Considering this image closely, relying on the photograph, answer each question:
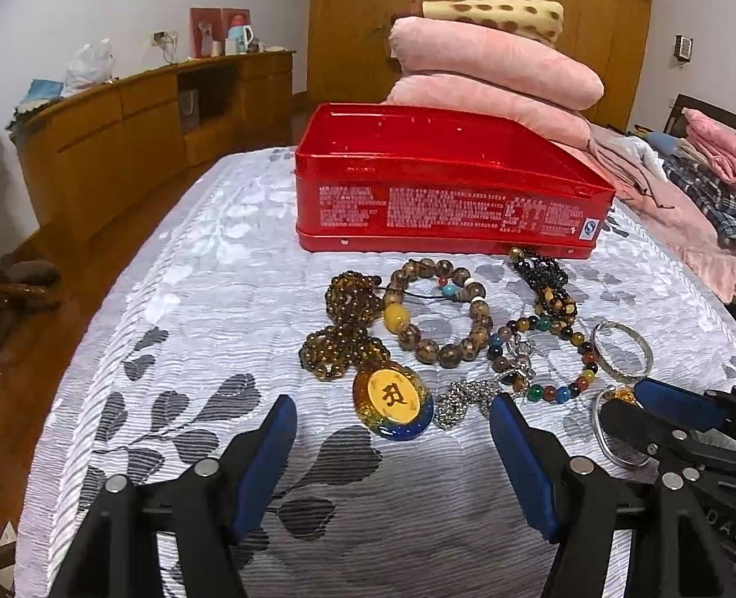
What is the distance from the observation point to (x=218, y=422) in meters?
0.132

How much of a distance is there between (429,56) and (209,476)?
1047mm

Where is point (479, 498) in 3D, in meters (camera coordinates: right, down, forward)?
(0.043, 0.078, 0.111)

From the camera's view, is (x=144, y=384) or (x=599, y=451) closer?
(x=599, y=451)

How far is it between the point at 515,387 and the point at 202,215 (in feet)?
0.909

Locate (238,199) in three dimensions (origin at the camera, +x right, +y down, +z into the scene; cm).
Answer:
(-12.2, -9.3, 29.3)

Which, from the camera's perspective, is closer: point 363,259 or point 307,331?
point 307,331

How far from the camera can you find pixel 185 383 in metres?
0.146

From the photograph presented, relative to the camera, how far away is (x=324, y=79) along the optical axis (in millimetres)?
3341

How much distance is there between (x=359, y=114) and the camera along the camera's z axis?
366 mm

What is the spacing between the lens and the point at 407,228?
0.734 feet

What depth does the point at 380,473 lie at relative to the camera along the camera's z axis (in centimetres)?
12.0

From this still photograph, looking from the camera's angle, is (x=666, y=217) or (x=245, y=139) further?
(x=245, y=139)

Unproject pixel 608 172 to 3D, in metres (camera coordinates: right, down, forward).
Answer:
(0.662, -0.364, 0.727)

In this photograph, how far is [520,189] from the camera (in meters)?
0.206

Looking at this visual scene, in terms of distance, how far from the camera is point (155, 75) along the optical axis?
1.113 m

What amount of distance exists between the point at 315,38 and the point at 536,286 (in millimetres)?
4171

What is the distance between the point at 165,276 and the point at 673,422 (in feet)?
0.982

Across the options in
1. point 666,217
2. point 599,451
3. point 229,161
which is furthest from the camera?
point 666,217

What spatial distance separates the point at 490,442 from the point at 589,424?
0.057 metres

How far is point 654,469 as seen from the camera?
10.8cm

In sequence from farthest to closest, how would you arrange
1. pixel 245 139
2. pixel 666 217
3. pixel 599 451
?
pixel 245 139 → pixel 666 217 → pixel 599 451

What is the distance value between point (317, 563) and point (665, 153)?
90.48 inches
